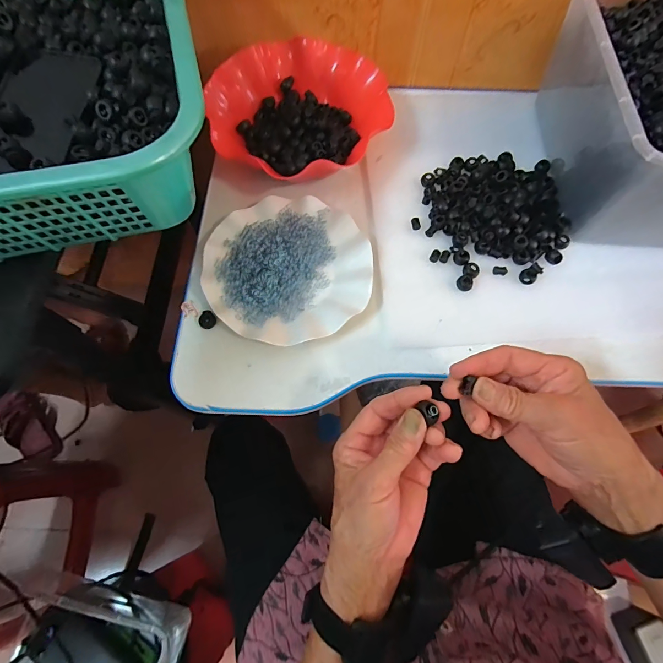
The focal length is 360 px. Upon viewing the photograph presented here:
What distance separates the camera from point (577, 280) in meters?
0.41

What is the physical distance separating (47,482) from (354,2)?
3.430ft

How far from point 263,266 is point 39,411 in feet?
3.20

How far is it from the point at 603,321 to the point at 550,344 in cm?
6.8

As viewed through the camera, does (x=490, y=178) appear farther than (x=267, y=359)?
Yes

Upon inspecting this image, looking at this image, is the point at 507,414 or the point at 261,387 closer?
the point at 507,414

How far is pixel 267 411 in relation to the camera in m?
0.36

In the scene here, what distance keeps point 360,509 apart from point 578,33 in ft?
1.73

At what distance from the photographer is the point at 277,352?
14.94 inches

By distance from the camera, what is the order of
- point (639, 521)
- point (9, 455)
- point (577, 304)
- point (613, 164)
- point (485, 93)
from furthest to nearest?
point (9, 455)
point (485, 93)
point (577, 304)
point (613, 164)
point (639, 521)

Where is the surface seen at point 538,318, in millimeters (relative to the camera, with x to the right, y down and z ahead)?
(230, -14, 401)

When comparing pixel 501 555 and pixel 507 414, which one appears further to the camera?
pixel 501 555

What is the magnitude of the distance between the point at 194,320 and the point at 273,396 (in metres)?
0.12

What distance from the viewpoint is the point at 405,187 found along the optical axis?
0.46 metres

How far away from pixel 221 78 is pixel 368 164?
21.3 cm

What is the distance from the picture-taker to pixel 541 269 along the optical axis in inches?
16.08

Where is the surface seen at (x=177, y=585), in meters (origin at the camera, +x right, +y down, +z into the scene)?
(-0.323, 0.531, 0.754)

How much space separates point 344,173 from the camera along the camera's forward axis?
1.561 ft

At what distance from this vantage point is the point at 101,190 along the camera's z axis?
0.819ft

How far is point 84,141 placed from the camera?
29.2cm

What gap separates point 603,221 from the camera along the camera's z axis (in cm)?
38.5

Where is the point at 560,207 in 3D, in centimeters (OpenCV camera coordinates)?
(27.4, -14.8, 43.1)

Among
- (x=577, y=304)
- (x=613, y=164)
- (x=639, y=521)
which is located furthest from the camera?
(x=577, y=304)
